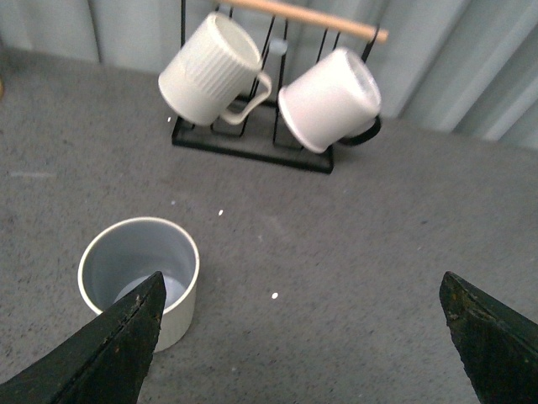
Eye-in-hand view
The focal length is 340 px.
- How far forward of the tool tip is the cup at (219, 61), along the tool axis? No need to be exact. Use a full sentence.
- Only counting the approach direction, the cup at (219, 61) is forward of the fingertip plane by 288 mm.
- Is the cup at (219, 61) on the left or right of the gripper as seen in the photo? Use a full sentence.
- To reach the cup at (219, 61), the hand has to go left.
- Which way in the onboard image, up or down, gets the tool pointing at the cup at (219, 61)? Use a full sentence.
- As shown by the wrist cam, the gripper reaches the cup at (219, 61) in aim by moving up.
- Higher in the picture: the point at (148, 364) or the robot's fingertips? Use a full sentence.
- The robot's fingertips are higher in the picture.
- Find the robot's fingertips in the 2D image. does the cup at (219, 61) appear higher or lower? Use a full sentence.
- The cup at (219, 61) is higher in the 2D image.
